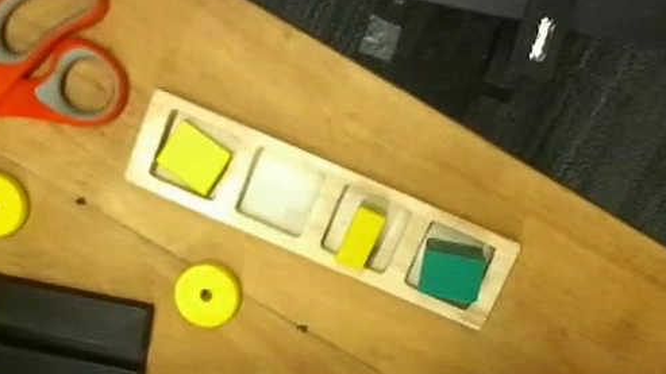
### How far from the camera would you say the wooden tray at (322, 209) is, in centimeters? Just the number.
54.1

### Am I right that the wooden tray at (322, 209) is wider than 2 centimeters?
yes

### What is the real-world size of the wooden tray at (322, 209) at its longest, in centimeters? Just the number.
21.5

